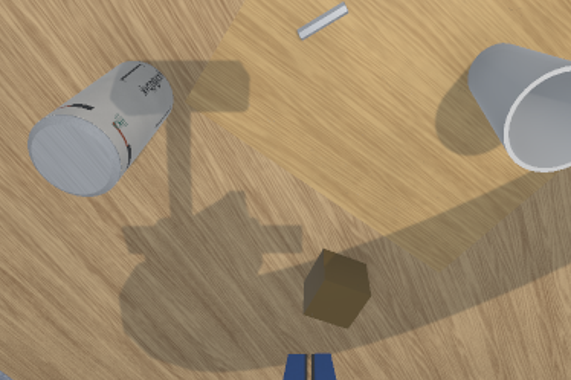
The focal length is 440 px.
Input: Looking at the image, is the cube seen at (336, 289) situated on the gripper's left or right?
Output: right
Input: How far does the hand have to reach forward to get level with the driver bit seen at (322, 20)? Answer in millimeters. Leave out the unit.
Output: 286
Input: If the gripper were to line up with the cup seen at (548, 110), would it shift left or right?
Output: right
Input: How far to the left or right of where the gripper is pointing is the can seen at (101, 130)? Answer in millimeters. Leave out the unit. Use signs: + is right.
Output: -120
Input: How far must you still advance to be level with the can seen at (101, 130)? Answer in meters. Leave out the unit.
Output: 0.165
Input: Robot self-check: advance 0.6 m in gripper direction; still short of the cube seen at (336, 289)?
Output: no
